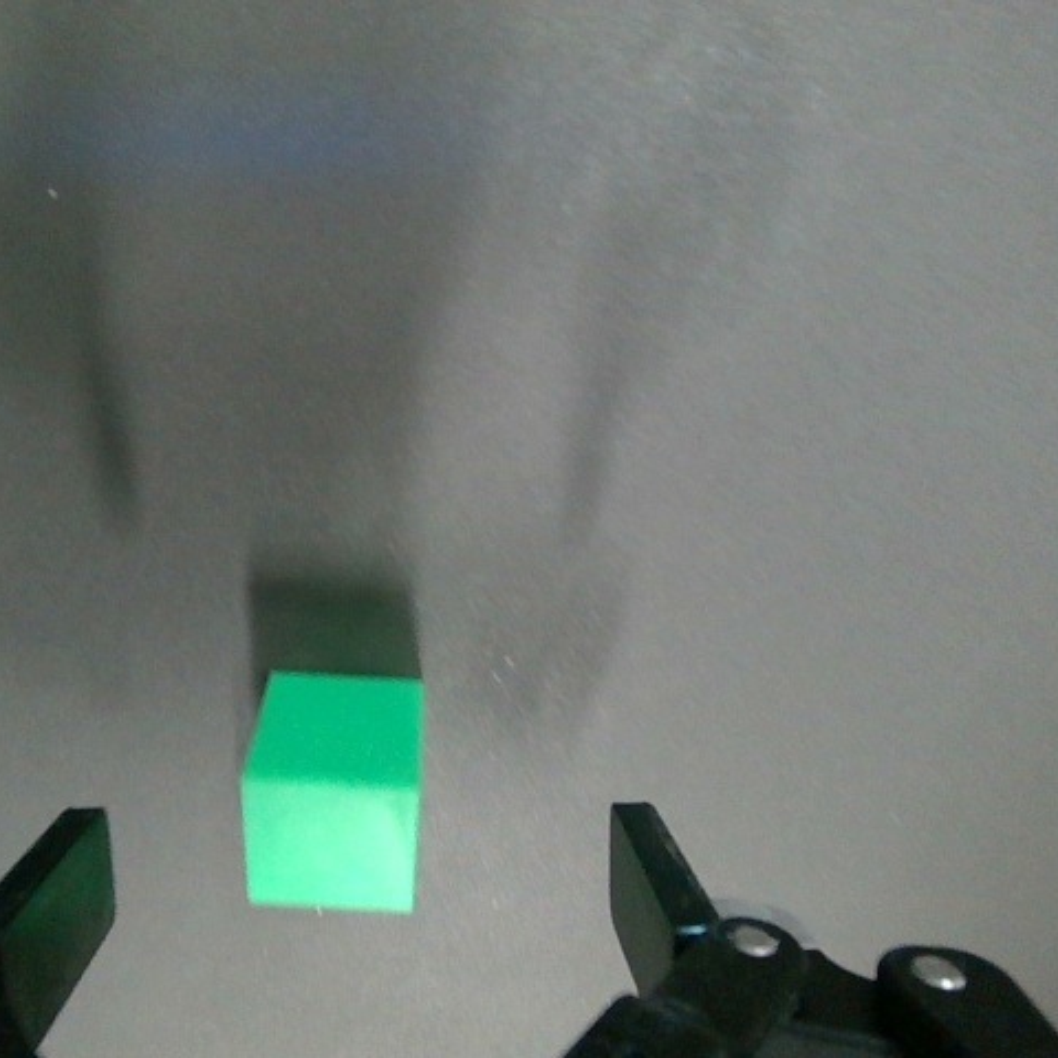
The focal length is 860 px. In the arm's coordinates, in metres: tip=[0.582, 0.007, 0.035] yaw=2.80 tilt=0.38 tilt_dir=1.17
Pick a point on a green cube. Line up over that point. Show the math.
Green cube: at (338, 792)
Going straight down, the gripper lands at: (365, 841)
Gap right in the picture ≈ -0.004 m
Gap up in the picture ≈ 0.012 m
Picture right, in the arm's axes = (cos(yaw), sin(yaw)) = (cos(2.80), sin(2.80)) = (-0.942, 0.335)
Picture up, in the arm's axes = (-sin(yaw), cos(yaw)) = (-0.335, -0.942)
Move = gap right · picture right + gap up · picture up = -0.004 · (-0.942, 0.335) + 0.012 · (-0.335, -0.942) = (0.000, -0.013) m
Goal = tip + move = (0.582, 0.007) + (0.000, -0.013) = (0.582, -0.006) m
Length of the move = √(0.000² + (-0.013)²) = 0.013 m
Already lined up (within 0.02 m)? 0.013 < 0.02, so yes
